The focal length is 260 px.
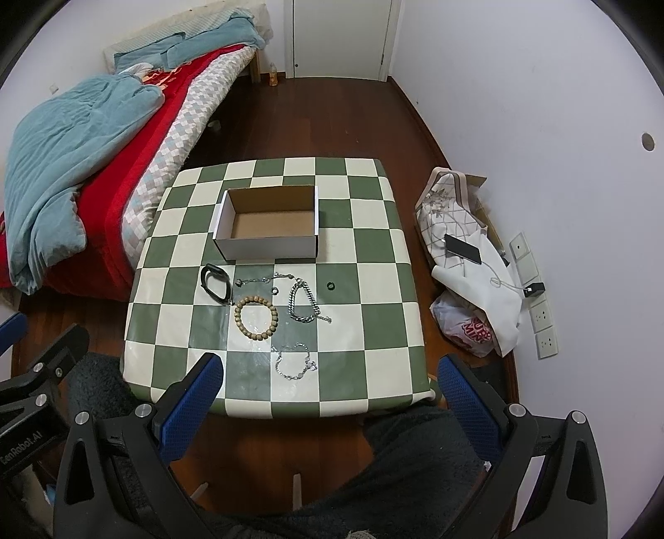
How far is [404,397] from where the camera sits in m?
0.381

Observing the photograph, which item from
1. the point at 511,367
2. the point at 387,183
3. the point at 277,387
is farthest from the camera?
the point at 511,367

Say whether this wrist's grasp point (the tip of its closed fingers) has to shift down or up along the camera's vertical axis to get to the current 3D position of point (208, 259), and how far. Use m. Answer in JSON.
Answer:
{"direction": "up", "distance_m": 0.081}

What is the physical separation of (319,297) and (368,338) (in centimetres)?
11.0

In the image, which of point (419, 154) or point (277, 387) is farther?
point (419, 154)

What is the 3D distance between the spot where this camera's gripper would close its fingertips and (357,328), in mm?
306

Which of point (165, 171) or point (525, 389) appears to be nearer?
point (165, 171)

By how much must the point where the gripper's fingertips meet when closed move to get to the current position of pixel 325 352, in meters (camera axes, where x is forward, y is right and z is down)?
(0.279, -0.008, 0.079)

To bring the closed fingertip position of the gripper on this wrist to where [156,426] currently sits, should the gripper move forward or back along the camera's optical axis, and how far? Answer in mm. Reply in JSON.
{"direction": "back", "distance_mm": 74}

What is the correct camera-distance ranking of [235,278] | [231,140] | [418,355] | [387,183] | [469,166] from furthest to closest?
[231,140] > [469,166] > [387,183] > [235,278] > [418,355]

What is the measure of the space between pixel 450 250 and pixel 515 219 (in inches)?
12.71

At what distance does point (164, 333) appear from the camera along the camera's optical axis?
400 mm

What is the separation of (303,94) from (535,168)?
69.64 inches

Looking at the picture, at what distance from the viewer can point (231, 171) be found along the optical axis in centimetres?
57.9

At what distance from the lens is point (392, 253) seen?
1.626 ft

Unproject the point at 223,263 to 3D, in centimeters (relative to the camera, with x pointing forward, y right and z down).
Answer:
(46.7, -20.6, -3.5)

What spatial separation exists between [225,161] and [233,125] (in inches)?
16.67

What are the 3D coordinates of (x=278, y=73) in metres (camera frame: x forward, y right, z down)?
(1.744, -0.472, -1.919)

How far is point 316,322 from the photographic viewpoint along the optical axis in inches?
16.92

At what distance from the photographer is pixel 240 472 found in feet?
2.096

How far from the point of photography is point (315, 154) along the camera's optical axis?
1.277 meters

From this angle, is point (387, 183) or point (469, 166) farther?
point (469, 166)

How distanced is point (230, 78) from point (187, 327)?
1352 mm

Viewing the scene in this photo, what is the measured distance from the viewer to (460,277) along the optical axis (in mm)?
736

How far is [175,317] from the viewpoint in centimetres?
41.5

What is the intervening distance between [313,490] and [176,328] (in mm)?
678

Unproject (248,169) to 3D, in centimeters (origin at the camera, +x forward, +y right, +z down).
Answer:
(58.3, -20.6, -28.6)
